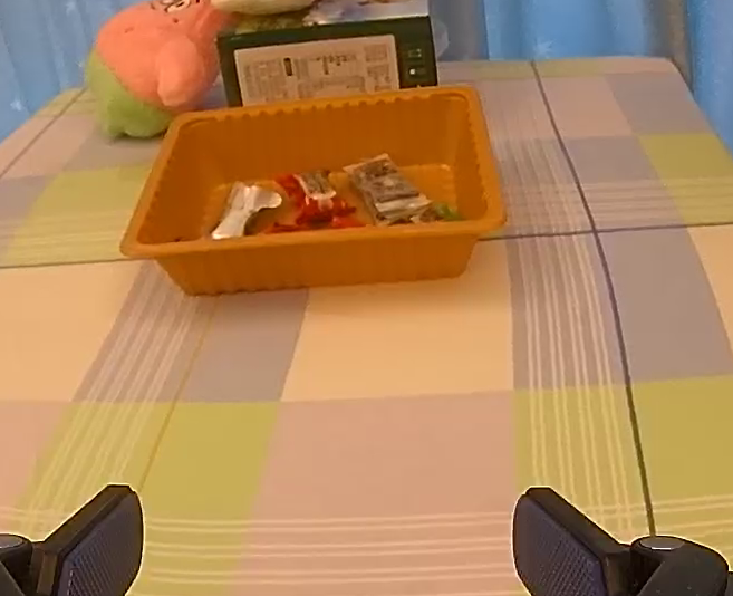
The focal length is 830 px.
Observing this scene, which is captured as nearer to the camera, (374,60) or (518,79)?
(374,60)

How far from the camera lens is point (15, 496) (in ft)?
1.549

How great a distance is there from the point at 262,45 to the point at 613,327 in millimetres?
421

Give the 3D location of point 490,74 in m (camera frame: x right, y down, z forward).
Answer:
(0.144, -0.258, 0.934)

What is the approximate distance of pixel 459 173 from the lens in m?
0.696

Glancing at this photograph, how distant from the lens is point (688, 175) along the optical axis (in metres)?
0.697

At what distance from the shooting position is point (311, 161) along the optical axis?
0.739m

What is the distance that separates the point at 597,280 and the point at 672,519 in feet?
0.729

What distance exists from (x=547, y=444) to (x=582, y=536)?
1.219 ft

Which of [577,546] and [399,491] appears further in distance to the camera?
[399,491]

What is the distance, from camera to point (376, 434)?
0.492m

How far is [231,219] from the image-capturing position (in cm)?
66.3

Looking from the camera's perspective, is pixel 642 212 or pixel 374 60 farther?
pixel 374 60

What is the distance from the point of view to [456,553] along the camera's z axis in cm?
41.3

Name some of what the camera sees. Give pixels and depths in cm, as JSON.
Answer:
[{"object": "orange tray", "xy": [320, 262], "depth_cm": 59.2}]

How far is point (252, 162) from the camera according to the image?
29.21 inches

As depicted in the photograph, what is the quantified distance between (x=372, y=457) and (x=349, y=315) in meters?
0.140

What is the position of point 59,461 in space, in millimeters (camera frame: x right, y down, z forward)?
(-193, 103, 494)
